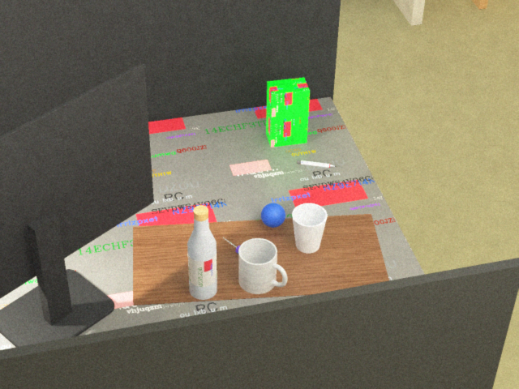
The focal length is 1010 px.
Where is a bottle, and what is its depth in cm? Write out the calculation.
Location: (202, 257)
Edges: (188, 252), (216, 252)
Size in the image = 216 - 188 = 28 px
Physical size ≈ 5.7 cm
Depth = focal length · physical size / size in the image = 1010 · 5.7 / 28 = 205.6 cm
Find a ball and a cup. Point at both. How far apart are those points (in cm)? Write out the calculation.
Ball: pixel (272, 215), depth ≈ 231.9 cm
Cup: pixel (308, 226), depth ≈ 222.6 cm
Gap across the image ≈ 8.0 cm
Depth gap = 231.9 - 222.6 = 9.3 cm
Distance = √(gap across the image² + depth gap²) = √(8.0² + 9.3²) = 12.3 cm
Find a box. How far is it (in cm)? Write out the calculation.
Location: (287, 112)
Edges: (287, 79), (287, 144)
Size in the image = 144 - 79 = 65 px
Physical size ≈ 17.2 cm
Depth = focal length · physical size / size in the image = 1010 · 17.2 / 65 = 267.3 cm
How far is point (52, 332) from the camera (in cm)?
209.2
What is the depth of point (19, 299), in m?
2.16
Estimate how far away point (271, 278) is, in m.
2.18
